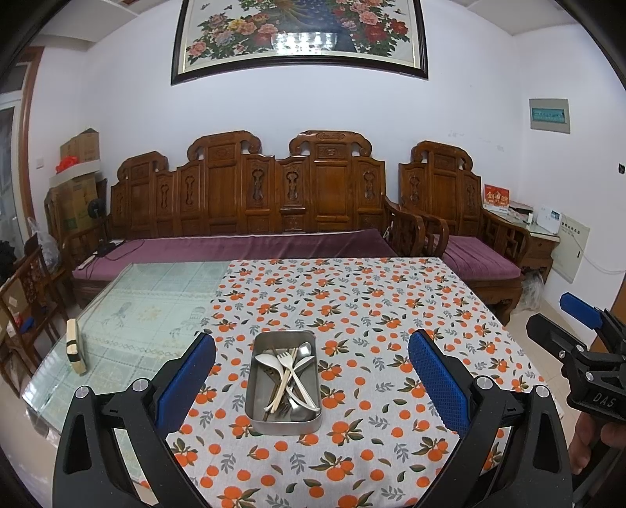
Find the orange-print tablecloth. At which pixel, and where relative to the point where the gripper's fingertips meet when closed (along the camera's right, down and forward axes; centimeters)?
(371, 305), offset (16.6, 7.5, 52.2)

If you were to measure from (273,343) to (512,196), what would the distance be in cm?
213.0

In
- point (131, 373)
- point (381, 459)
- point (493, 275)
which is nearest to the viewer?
point (381, 459)

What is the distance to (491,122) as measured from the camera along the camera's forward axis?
4.124 feet

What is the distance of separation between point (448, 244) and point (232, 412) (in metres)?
1.435

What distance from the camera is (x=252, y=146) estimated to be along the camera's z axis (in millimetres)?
1375

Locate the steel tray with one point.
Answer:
(284, 381)

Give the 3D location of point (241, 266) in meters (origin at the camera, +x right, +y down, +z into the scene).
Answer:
(-0.259, 0.003, 0.856)

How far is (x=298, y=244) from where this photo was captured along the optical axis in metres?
1.321

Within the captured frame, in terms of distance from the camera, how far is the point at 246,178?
1433mm

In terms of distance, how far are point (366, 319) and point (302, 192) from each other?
1068mm

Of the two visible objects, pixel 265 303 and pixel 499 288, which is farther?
pixel 499 288

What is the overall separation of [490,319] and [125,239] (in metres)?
2.256

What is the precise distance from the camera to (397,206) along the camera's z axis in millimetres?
1289

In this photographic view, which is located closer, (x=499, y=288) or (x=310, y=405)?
(x=310, y=405)

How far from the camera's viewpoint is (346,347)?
51.4 cm

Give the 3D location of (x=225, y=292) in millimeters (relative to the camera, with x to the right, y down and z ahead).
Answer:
(-266, 83, 703)

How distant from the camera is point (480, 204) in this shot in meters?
1.455

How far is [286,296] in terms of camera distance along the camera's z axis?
69.5 centimetres
